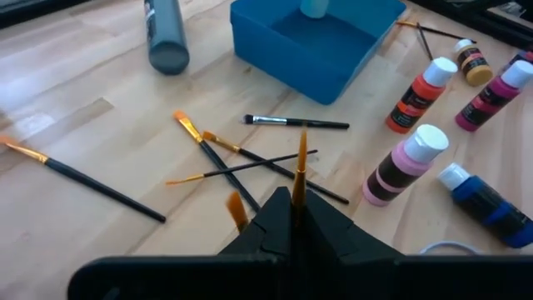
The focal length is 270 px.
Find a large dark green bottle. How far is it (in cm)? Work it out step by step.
Position in the image: (167, 42)
Opposite edges: (148, 38), (184, 35)
Size in the image = sqrt((184 - 148)^2 + (38 - 35)^2) = 36 px
Physical size ≈ 4.1 cm
Distance = focal length * physical size / size in the image = 270 * 4.1 / 36 = 30.8 cm
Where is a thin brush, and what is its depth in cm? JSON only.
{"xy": [230, 170], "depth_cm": 26.8}
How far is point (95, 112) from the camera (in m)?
0.273
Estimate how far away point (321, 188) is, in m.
0.283
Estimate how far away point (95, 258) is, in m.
0.206
